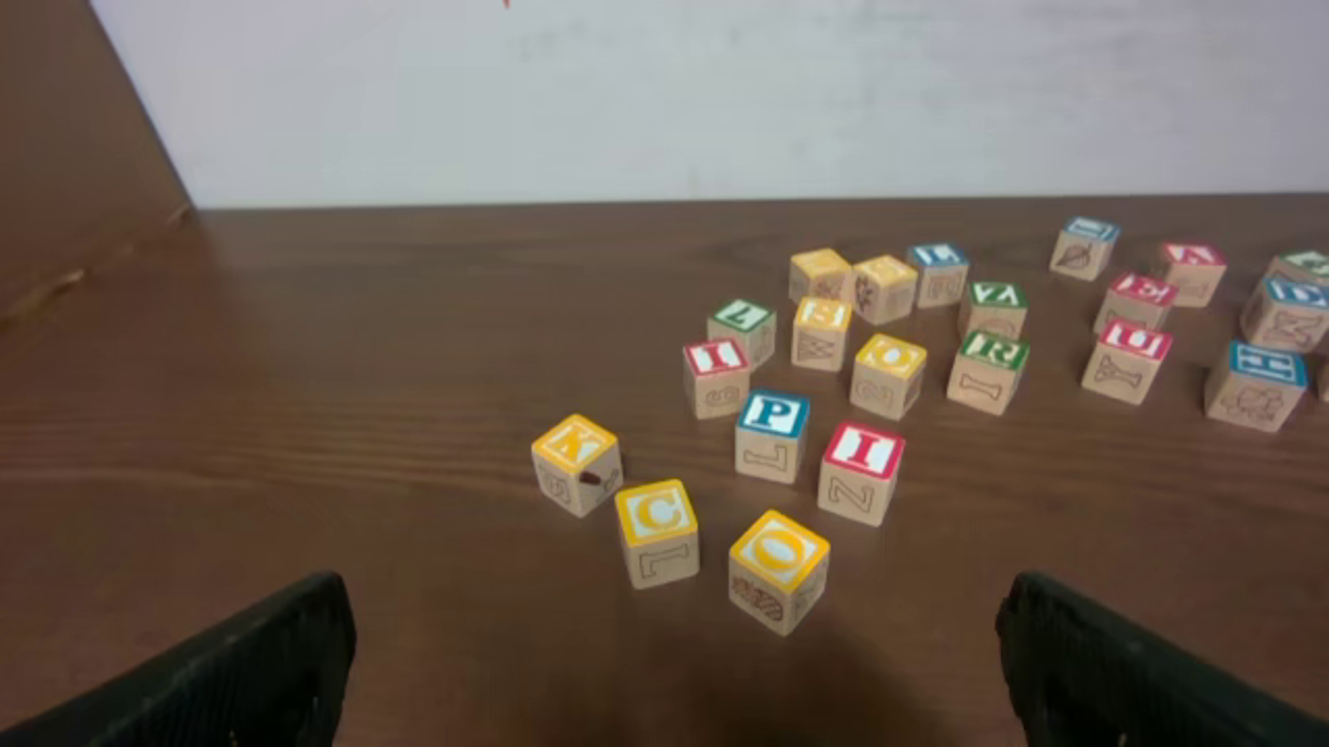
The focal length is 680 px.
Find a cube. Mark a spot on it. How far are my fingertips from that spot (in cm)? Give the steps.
Where the fingertips would meet: pixel (663, 613), depth ≈ 9.5 cm
Cube: pixel (777, 552), depth ≈ 25.9 cm
Ahead = object depth − fingertip depth = 25.9 − 9.5 = 16.4 cm
Right of the fingertips ≈ 4.2 cm
Down from the fingertips ≈ 3.5 cm
Distance = √(ahead² + right² + down²) = √(16.4² + 4.2² + 3.5²) = 17.3 cm
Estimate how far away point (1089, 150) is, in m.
0.54
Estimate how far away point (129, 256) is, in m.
0.58
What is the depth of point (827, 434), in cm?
35.3
